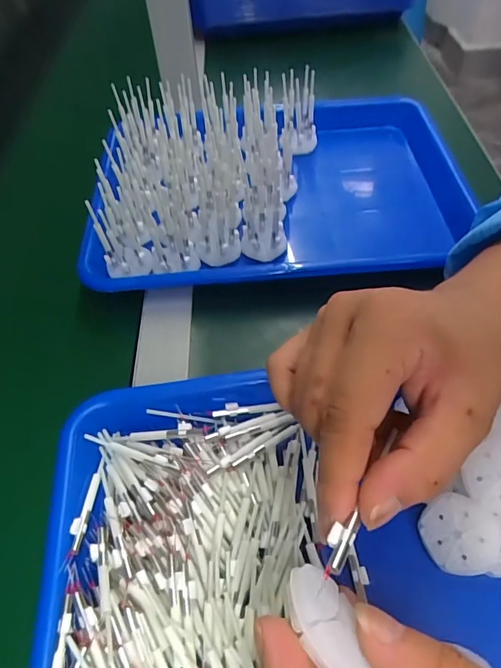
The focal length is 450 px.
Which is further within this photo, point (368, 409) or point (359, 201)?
point (359, 201)

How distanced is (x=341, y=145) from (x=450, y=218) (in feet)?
0.505

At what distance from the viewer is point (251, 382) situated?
0.948 feet

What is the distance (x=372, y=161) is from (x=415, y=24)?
43.8cm

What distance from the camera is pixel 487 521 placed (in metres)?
0.233

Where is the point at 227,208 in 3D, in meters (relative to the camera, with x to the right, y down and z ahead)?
(-0.020, -0.112, 0.403)

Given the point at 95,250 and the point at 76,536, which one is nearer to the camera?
the point at 76,536

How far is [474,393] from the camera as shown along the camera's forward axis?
0.604 ft

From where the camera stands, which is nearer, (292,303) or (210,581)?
(210,581)

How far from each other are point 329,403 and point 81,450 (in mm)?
172

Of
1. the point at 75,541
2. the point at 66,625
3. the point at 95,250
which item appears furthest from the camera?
the point at 95,250

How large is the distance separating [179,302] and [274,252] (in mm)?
91

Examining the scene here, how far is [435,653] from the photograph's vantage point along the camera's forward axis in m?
0.140

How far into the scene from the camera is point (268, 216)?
1.287 feet

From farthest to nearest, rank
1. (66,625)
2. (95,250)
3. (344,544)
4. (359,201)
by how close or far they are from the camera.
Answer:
(359,201)
(95,250)
(66,625)
(344,544)

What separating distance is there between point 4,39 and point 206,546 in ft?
4.507

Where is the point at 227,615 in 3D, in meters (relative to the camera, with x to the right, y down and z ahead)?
(-0.011, 0.136, 0.218)

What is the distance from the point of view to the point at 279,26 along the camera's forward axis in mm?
668

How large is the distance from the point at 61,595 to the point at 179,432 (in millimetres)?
100

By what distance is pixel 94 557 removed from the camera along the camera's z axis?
232mm

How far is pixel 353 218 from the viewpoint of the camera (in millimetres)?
423

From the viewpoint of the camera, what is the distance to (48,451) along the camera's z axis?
30.63 inches

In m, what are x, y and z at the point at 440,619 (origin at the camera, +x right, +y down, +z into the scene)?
(0.100, 0.150, 0.237)
